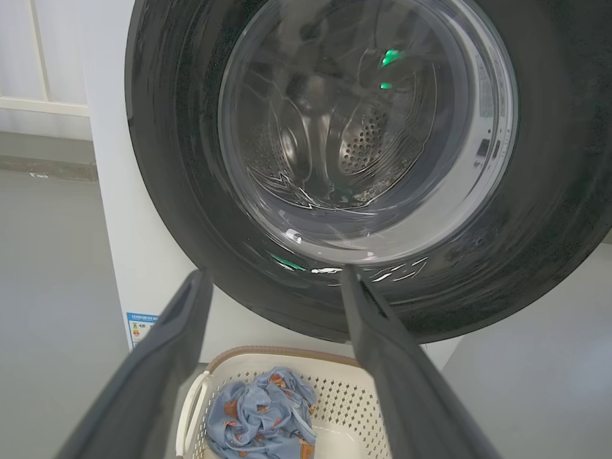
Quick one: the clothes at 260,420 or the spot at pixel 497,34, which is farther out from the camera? the clothes at 260,420
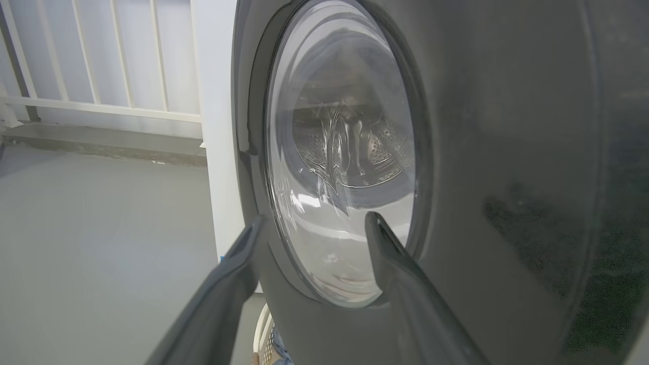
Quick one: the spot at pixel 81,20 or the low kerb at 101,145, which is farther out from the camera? the low kerb at 101,145
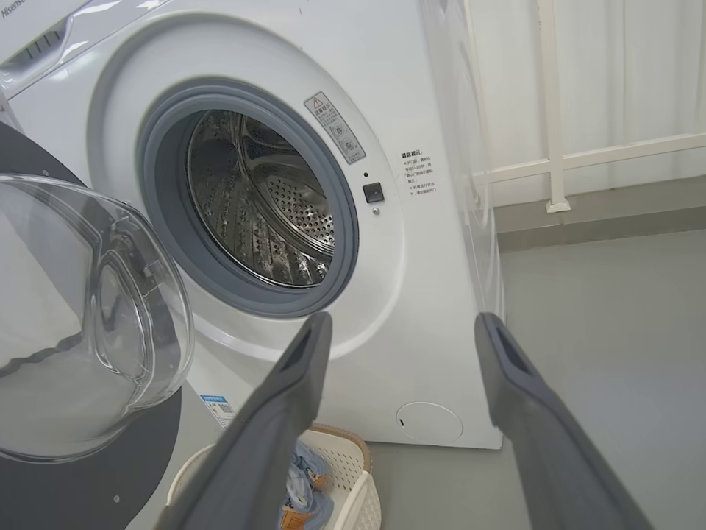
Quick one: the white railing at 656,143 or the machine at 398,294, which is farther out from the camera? the white railing
